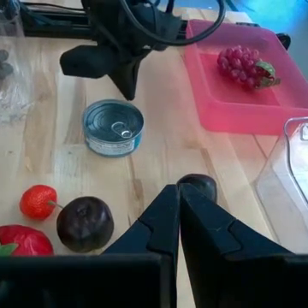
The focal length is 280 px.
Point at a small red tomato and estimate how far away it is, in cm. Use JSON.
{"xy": [38, 201], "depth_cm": 29.8}
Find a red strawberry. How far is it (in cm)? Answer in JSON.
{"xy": [12, 242], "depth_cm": 23.5}
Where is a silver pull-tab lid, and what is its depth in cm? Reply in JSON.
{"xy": [113, 128], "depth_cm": 37.8}
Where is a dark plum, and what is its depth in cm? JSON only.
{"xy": [85, 223], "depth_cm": 26.9}
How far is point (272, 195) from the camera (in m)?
0.388
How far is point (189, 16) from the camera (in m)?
0.710
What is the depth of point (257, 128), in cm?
45.0
